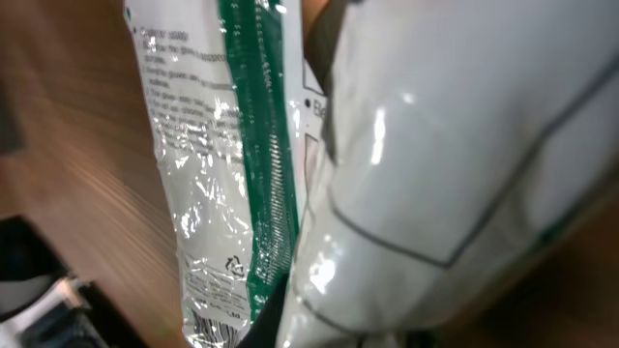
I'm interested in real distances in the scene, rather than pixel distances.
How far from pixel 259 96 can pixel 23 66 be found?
0.27 metres

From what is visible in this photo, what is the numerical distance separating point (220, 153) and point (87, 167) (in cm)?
17.8

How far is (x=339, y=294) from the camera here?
6.2 cm

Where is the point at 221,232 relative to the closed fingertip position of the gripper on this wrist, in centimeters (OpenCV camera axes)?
(-3.4, -1.1, 3.1)

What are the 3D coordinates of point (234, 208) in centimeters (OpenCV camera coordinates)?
(-2.7, 1.3, 11.6)

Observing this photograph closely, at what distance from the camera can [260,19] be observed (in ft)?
0.26

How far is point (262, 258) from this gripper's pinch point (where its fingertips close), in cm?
2.5

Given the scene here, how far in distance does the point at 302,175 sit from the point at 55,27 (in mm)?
180

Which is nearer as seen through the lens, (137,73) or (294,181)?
(294,181)

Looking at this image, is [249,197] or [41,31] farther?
[41,31]

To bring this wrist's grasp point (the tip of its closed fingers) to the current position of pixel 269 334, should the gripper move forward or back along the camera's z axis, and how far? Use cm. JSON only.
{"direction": "back", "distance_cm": 3.5}

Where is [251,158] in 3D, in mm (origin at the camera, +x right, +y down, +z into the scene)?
(-18, -5, 102)

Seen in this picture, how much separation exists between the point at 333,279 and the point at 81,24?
0.17 m

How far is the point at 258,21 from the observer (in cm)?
8.2

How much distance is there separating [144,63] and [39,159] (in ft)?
1.12

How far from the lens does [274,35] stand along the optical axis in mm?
80

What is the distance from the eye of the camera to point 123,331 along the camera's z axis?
1.185 ft

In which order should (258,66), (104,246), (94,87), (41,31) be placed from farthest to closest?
(104,246)
(41,31)
(94,87)
(258,66)

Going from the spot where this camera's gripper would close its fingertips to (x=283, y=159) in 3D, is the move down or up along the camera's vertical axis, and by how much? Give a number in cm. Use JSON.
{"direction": "up", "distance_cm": 3.9}

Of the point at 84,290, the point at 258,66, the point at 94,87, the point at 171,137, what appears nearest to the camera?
the point at 258,66

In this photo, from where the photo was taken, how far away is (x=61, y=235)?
0.47 metres

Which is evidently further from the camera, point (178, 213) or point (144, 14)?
point (178, 213)

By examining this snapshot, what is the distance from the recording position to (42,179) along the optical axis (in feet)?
1.32

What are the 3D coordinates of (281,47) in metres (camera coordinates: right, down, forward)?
(-0.006, -0.032, 0.080)

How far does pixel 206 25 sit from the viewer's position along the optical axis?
3.70 inches

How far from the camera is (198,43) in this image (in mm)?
99

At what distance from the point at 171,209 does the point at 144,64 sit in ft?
0.22
